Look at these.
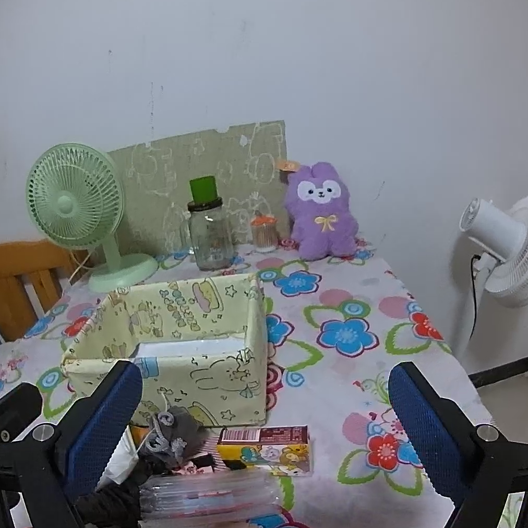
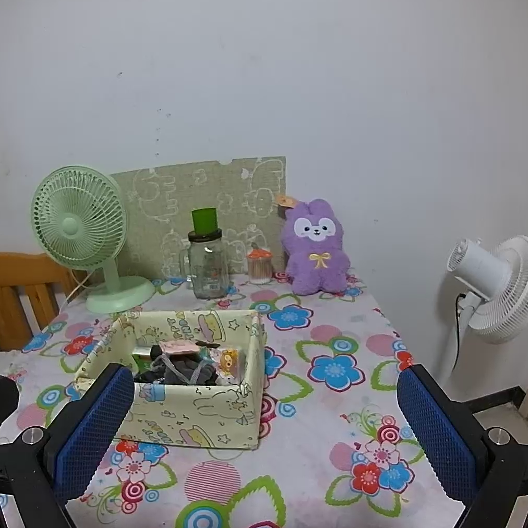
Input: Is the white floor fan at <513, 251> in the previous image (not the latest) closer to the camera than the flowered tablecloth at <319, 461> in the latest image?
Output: No.
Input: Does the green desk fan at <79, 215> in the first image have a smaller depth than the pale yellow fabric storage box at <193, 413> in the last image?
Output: No.
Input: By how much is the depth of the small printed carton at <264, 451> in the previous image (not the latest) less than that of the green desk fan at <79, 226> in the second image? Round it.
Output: 30 cm.
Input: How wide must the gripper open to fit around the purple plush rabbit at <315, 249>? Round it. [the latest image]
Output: ~13 cm.
